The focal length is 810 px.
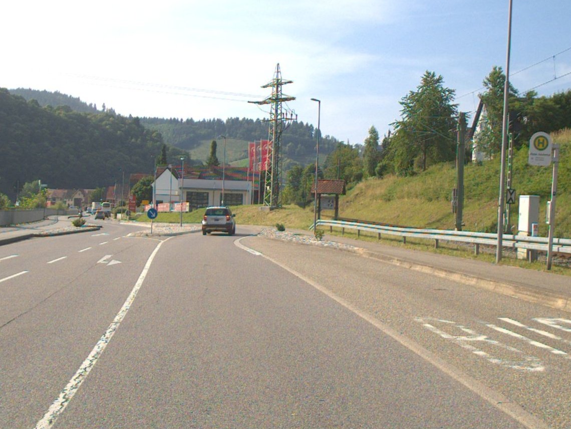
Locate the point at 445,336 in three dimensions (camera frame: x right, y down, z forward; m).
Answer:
(1.89, 1.38, 9.71)

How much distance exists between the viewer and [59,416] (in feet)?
19.6

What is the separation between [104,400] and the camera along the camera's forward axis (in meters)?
6.48

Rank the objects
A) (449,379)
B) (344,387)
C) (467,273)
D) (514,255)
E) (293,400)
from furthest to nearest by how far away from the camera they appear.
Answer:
(514,255)
(467,273)
(449,379)
(344,387)
(293,400)

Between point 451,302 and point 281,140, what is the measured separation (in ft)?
212

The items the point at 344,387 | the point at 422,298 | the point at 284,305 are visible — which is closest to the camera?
the point at 344,387

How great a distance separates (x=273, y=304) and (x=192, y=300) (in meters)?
1.40

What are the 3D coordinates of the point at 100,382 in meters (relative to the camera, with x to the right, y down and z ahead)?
(-1.64, 1.41, 7.10)

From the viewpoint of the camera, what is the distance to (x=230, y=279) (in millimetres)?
16925

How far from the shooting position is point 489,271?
17.4m

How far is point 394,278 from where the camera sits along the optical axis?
17.6 meters

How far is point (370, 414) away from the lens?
20.2ft

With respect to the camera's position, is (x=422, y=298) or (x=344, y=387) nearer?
(x=344, y=387)

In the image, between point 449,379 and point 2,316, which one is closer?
point 449,379

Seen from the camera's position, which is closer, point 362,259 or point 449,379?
point 449,379

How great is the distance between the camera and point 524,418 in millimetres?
6120

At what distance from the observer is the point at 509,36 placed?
71.9 ft

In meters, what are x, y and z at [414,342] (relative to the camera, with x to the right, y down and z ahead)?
(1.46, 1.37, 9.25)

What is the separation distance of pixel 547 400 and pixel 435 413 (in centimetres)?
104

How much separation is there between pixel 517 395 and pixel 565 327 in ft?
14.2

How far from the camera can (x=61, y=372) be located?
749 cm

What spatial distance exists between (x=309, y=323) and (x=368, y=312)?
4.36ft

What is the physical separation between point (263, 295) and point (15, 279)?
5712mm
